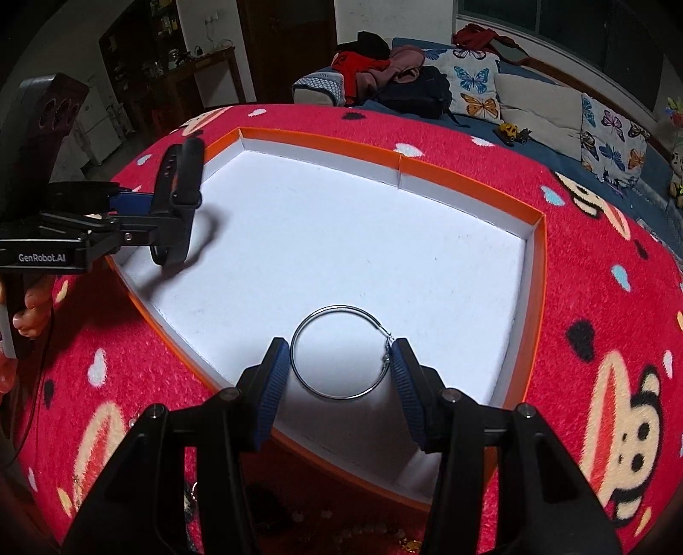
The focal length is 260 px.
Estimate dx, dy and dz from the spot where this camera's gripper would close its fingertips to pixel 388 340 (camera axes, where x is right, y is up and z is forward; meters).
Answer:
(0.023, 0.005, 0.003)

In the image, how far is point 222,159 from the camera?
0.237 metres

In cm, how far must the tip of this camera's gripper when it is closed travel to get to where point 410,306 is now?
4.4

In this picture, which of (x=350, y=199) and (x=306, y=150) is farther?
(x=306, y=150)

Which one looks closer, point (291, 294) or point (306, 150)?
point (291, 294)

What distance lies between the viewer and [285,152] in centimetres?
23.2

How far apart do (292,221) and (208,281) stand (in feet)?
0.240

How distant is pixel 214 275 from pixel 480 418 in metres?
0.169

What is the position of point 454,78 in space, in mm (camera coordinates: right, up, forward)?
(612, 1088, 1017)

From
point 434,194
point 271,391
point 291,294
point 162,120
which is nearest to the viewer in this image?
point 271,391

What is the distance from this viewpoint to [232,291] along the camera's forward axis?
0.506ft

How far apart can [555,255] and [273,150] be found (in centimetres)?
27.7

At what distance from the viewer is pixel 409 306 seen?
14.2 centimetres

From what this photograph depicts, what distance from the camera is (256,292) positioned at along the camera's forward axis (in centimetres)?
15.3

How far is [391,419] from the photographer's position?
0.110 meters

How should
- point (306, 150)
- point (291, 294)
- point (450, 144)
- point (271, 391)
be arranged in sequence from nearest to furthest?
point (271, 391)
point (291, 294)
point (306, 150)
point (450, 144)

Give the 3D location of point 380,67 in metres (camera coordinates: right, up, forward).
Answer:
(0.191, 1.051, 0.978)

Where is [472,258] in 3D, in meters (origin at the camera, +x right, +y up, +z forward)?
(0.085, 0.013, 0.157)

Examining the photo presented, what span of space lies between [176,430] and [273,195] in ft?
0.602

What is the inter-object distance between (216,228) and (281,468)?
0.568 ft

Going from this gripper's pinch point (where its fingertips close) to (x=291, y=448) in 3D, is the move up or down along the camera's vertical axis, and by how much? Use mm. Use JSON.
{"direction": "down", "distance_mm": 27}

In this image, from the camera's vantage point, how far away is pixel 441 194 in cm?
18.1

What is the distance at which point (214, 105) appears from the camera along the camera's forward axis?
82.64 inches

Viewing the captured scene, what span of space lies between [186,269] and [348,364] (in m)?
0.134

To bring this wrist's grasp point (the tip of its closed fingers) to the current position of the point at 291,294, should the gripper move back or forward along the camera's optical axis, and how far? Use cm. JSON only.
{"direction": "forward", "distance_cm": 2.1}

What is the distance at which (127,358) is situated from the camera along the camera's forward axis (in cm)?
13.1

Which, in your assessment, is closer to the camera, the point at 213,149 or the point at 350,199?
the point at 350,199
